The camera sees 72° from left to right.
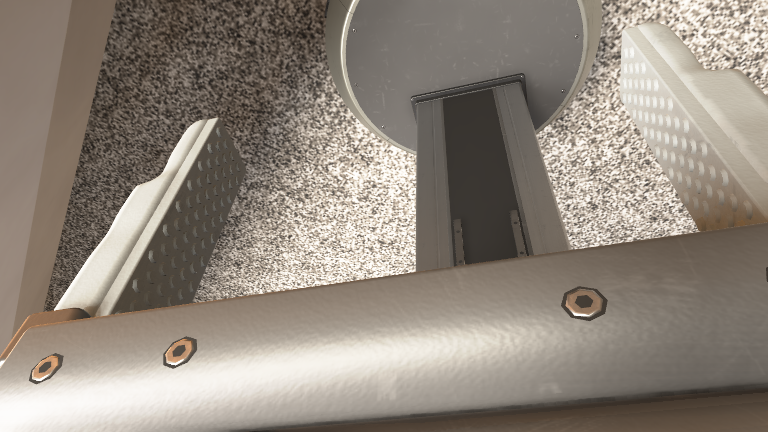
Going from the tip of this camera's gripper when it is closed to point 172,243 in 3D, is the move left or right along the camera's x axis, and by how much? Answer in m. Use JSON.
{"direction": "left", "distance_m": 0.057}

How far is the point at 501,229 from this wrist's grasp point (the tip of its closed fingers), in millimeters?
618

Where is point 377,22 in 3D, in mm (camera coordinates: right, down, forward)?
(-12, -364, 990)

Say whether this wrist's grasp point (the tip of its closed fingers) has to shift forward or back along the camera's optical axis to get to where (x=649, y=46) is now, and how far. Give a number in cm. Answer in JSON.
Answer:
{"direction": "back", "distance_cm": 2.7}

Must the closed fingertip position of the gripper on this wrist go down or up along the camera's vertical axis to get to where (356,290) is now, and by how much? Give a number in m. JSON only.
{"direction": "down", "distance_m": 0.041}

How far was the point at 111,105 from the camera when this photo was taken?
143.2 cm

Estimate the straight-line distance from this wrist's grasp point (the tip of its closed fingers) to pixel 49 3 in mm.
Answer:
737

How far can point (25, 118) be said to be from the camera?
2.556ft

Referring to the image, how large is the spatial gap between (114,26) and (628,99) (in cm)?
142.6

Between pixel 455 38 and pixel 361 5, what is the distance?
18.7cm

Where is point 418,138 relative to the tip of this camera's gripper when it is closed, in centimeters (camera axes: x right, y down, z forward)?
(5.6, -11.3, 83.0)

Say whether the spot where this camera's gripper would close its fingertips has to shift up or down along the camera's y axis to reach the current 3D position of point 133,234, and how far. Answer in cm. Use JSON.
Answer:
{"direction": "down", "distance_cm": 3.5}

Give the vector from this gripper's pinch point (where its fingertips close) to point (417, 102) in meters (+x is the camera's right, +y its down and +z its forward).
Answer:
(0.060, -0.201, 0.927)

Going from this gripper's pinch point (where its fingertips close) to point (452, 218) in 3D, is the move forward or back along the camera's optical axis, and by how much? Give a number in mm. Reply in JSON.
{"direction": "forward", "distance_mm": 639}

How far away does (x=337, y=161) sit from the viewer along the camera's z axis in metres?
1.516

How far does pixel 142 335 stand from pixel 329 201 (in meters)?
1.551

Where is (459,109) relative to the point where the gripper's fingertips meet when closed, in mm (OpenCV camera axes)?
(138, -175, 869)

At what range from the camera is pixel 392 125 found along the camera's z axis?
1.135 m

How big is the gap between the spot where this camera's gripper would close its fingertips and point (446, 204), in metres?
0.671

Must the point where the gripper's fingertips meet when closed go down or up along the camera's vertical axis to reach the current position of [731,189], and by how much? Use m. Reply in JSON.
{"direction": "down", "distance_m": 0.026}
